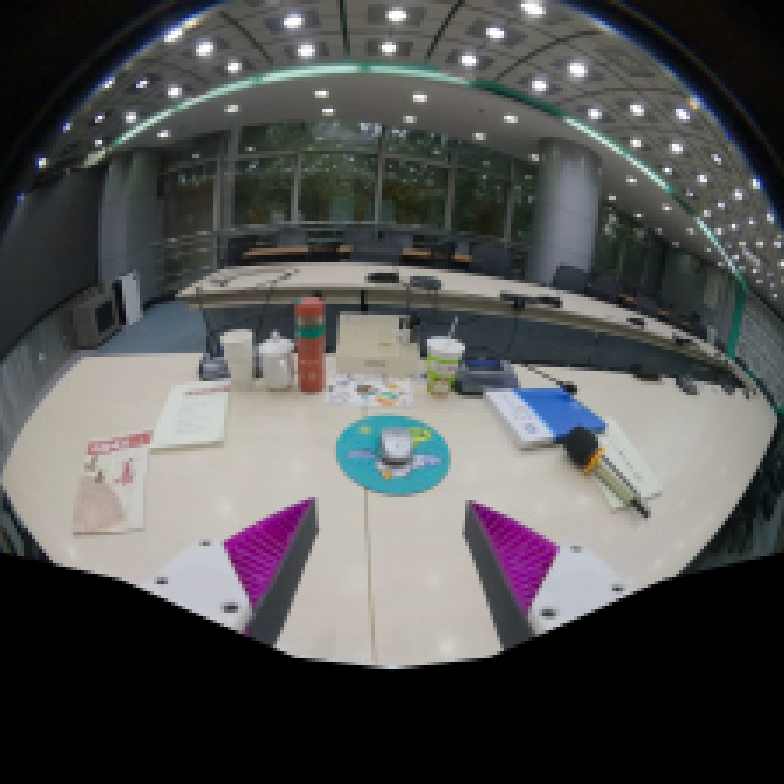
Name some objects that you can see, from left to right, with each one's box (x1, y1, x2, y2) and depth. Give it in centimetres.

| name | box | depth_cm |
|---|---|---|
| white booklet | [150, 382, 231, 452] | 58.9 |
| white paper cup | [220, 329, 256, 392] | 63.7 |
| white lidded mug | [259, 332, 294, 392] | 65.8 |
| red bottle | [294, 298, 326, 392] | 63.0 |
| sticker sheet | [326, 374, 413, 410] | 75.1 |
| round teal mouse pad | [336, 416, 452, 497] | 57.2 |
| beige box | [336, 312, 420, 378] | 83.6 |
| white computer mouse | [378, 427, 413, 466] | 55.1 |
| white paper cup | [427, 336, 466, 396] | 68.0 |
| black microphone | [564, 427, 651, 518] | 54.2 |
| white booklet | [592, 420, 662, 511] | 61.3 |

